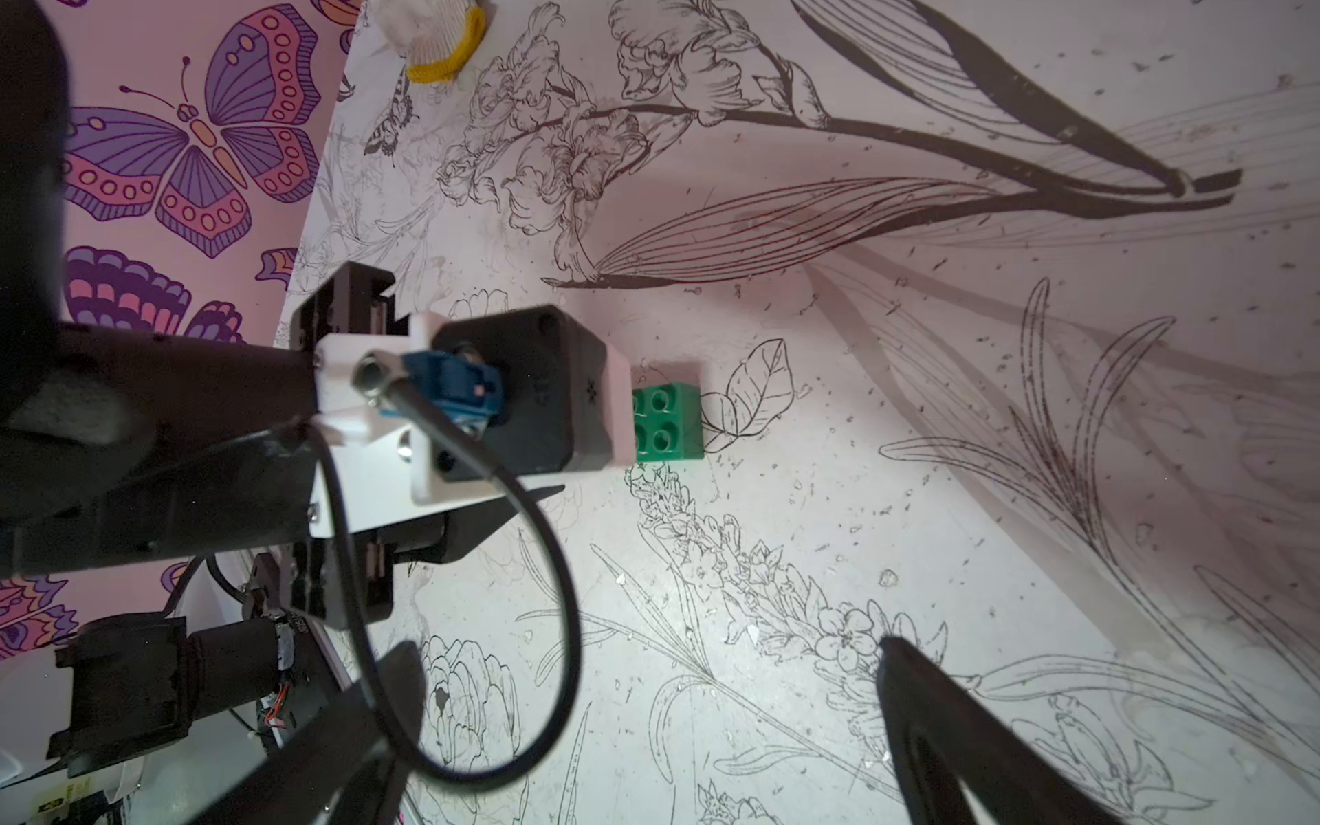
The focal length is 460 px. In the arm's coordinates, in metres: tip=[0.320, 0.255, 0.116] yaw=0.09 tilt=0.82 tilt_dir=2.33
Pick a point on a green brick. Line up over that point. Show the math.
Green brick: pixel (667, 408)
Where the gripper would land: (652, 668)
Error right in the picture ~ -0.048 m, after correcting for the viewing angle (in raw pixels, the point is right of the landing spot)
Error up in the picture ~ 0.065 m
Picture right, in the arm's axes = (cos(yaw), sin(yaw)) = (cos(0.09), sin(0.09)) = (0.996, 0.090)
Picture up, in the arm's axes = (-sin(yaw), cos(yaw)) = (-0.090, 0.996)
Move = error right * picture right + error up * picture up = -0.048 * (0.996, 0.090) + 0.065 * (-0.090, 0.996) = (-0.054, 0.060) m
Target = tip + move = (0.320, 0.255) + (-0.054, 0.060) = (0.266, 0.315) m
Distance to move = sqrt((-0.054)**2 + 0.060**2) = 0.081 m
Lined up before moving (within 0.02 m)? 0.081 >= 0.02, so no
